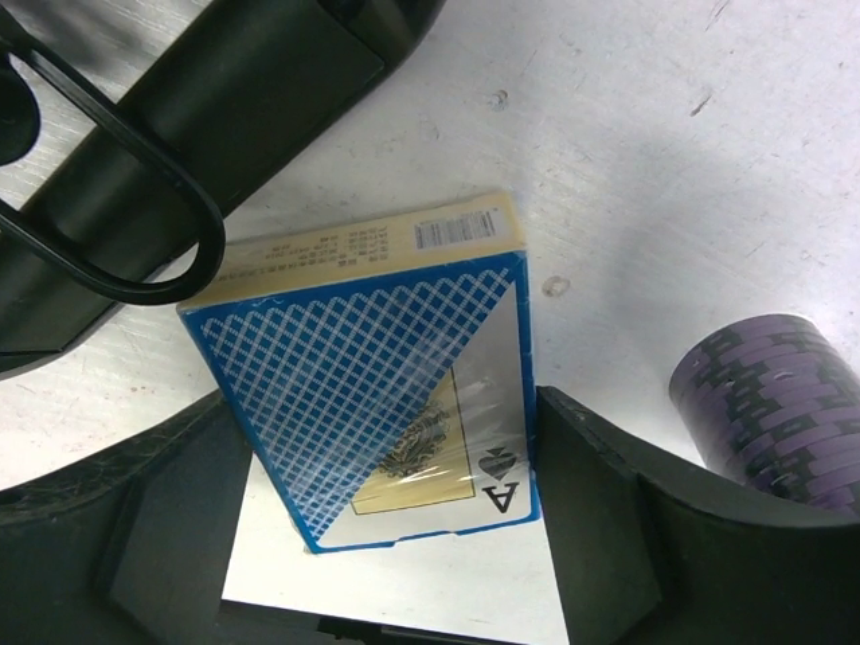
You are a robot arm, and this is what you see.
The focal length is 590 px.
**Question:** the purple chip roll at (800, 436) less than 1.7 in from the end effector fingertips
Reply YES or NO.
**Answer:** NO

